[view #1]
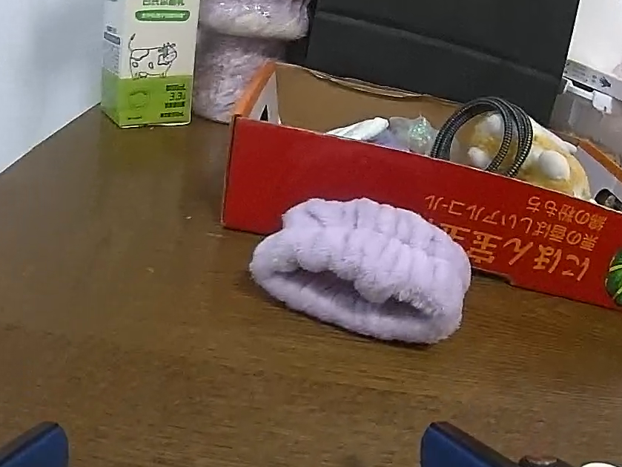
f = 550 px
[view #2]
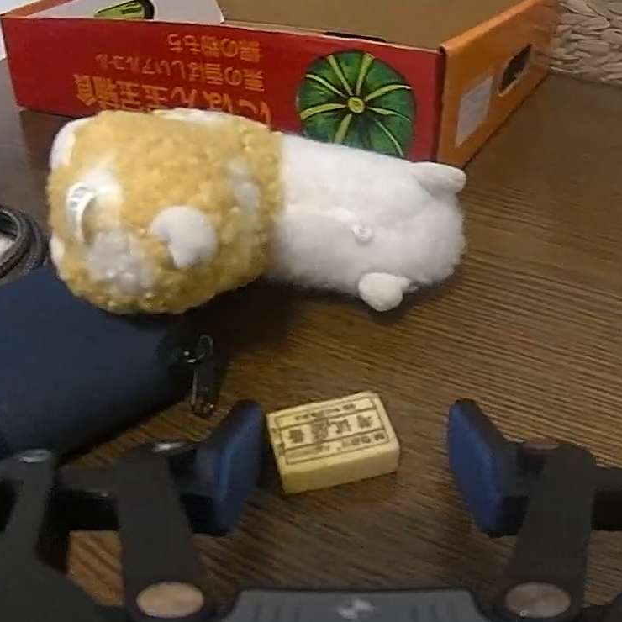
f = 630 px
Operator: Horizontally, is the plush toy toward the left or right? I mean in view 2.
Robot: left
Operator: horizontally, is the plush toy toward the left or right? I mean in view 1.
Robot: right
